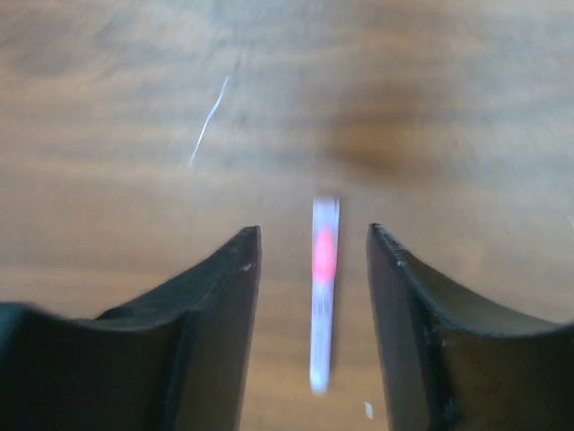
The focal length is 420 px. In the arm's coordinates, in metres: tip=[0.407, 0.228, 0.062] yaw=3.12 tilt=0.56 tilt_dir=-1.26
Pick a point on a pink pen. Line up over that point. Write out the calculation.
Pink pen: at (327, 207)
Going straight down, the gripper lands at: (334, 187)
Gap right in the picture ≈ -0.003 m
Gap up in the picture ≈ -0.009 m
Picture right, in the arm's axes = (cos(yaw), sin(yaw)) = (cos(3.12), sin(3.12)) = (-1.000, 0.022)
Picture up, in the arm's axes = (-sin(yaw), cos(yaw)) = (-0.022, -1.000)
Move = gap right × picture right + gap up × picture up = -0.003 × (-1.000, 0.022) + (-0.009) × (-0.022, -1.000) = (0.003, 0.009) m
Target = tip + move = (0.407, 0.228) + (0.003, 0.009) = (0.410, 0.237) m
Distance to move = √(0.003² + 0.009²) = 0.009 m
Lined up to begin with (within 0.02 m)? 0.009 < 0.02, so yes
